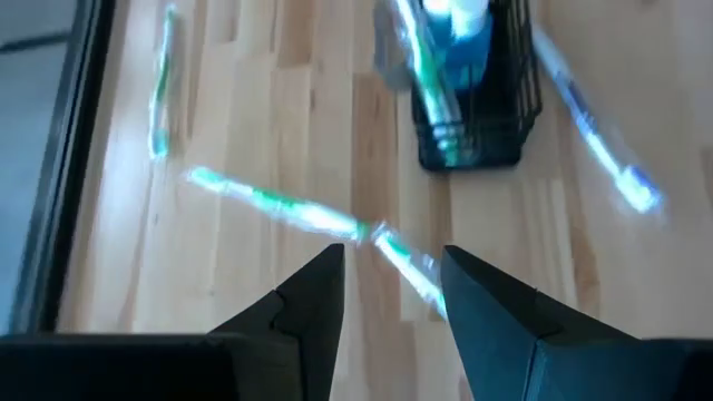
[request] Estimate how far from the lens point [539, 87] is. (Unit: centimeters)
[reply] around 32.8 centimeters
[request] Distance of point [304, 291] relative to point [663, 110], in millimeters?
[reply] around 357 millimeters
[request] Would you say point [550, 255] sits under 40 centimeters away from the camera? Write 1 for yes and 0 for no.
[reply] 1
